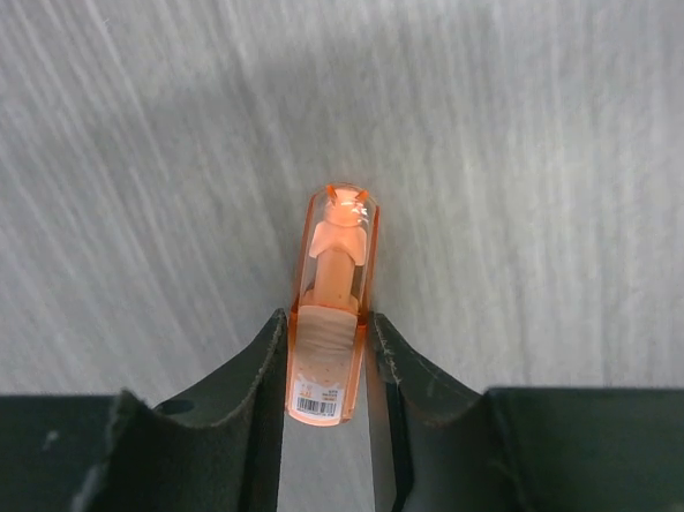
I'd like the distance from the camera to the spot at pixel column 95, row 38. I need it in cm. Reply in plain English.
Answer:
The spot at pixel column 95, row 38 is at a depth of 12.5 centimetres.
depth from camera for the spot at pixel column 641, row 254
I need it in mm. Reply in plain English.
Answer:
The camera sees the spot at pixel column 641, row 254 at a depth of 134 millimetres.
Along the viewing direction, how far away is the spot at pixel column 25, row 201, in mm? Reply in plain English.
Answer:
The camera is separated from the spot at pixel column 25, row 201 by 148 millimetres.
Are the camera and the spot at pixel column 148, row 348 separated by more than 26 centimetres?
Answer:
no
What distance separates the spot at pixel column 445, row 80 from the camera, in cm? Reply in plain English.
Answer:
Measured from the camera, the spot at pixel column 445, row 80 is 12.1 centimetres away.
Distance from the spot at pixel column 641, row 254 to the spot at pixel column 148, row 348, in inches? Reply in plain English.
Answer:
The distance of the spot at pixel column 148, row 348 from the spot at pixel column 641, row 254 is about 6.7 inches.
